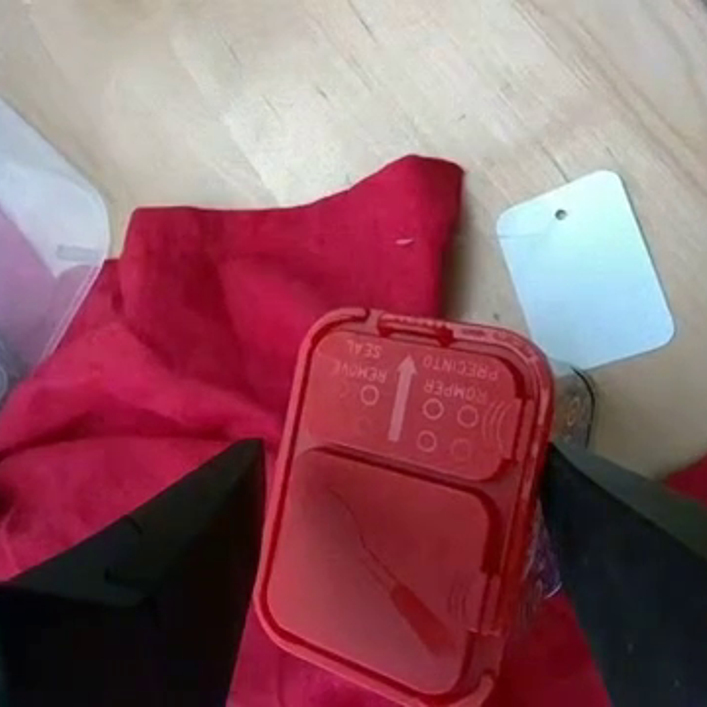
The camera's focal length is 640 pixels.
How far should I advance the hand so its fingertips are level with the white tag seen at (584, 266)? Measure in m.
0.077 metres

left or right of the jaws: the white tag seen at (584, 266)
right

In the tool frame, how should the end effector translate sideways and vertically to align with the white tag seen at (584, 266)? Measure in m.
0.060 metres right; 0.020 metres up

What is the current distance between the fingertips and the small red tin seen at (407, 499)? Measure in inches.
0.3 inches

